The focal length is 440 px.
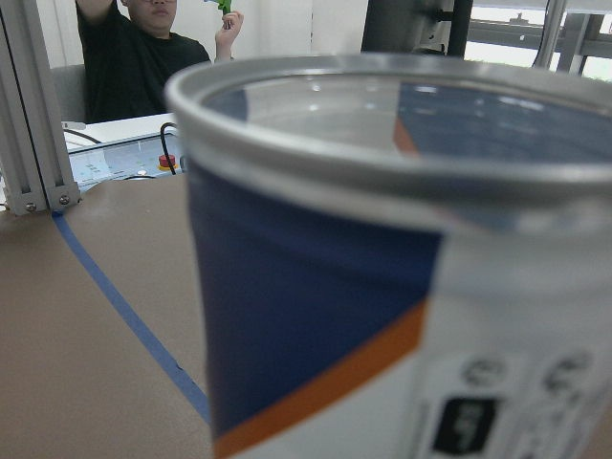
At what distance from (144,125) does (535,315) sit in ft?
3.854

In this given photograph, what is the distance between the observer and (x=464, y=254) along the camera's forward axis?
8.3cm

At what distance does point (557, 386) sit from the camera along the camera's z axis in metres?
0.125

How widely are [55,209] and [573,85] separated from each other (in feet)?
1.580

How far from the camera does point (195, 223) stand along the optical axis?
12.1 centimetres

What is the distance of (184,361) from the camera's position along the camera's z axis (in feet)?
0.981

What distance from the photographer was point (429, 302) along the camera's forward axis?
8.3 cm

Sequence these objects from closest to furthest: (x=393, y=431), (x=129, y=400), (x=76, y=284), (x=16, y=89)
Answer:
(x=393, y=431) < (x=129, y=400) < (x=76, y=284) < (x=16, y=89)

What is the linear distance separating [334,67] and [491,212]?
0.143m

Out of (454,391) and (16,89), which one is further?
(16,89)

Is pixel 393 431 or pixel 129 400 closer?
pixel 393 431

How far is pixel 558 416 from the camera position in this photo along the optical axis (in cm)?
12.4

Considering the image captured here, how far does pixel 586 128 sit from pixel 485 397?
0.391ft

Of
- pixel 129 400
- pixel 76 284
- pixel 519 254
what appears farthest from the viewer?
pixel 76 284

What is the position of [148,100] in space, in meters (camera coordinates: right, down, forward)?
(-0.502, -0.416, 1.414)

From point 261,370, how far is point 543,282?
0.203 feet

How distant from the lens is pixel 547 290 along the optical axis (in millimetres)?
86

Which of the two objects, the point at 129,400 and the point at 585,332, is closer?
the point at 585,332

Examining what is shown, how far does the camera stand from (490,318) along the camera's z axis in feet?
0.275

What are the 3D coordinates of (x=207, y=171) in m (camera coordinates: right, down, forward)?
(-0.025, -0.015, 0.110)

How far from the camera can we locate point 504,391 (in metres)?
0.091

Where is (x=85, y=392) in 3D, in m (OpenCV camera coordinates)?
(-0.136, 0.100, 0.274)

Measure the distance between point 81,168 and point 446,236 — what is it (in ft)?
2.751
